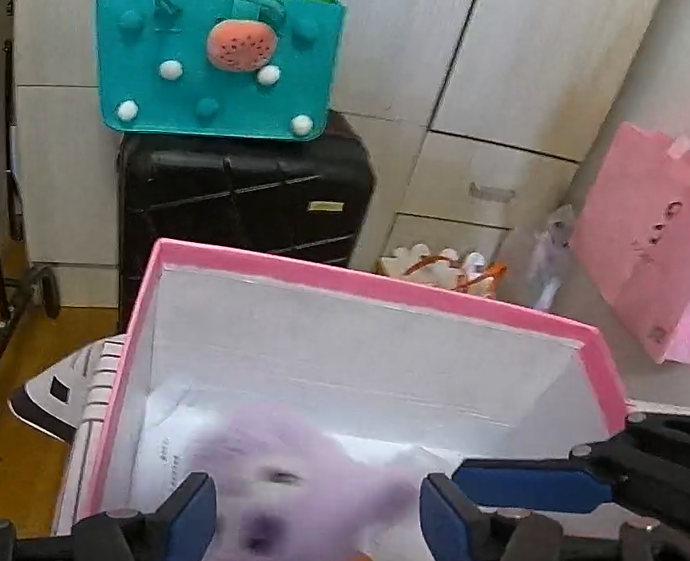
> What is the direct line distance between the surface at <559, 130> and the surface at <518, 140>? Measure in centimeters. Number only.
8.6
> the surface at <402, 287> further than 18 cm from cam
Yes.
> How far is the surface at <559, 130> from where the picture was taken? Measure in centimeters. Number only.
106.6
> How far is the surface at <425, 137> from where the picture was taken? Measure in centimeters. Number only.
103.6
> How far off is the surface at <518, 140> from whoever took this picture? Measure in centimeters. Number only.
107.1
